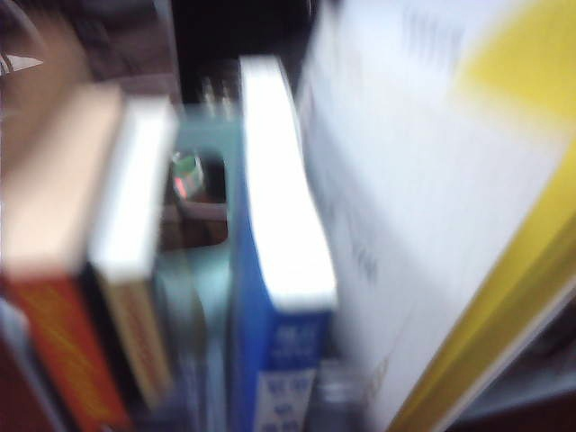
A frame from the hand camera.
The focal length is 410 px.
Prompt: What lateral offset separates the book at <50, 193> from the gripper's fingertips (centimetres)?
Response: 7.5 cm to the left

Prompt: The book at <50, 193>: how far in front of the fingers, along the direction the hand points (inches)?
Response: 2.4 in

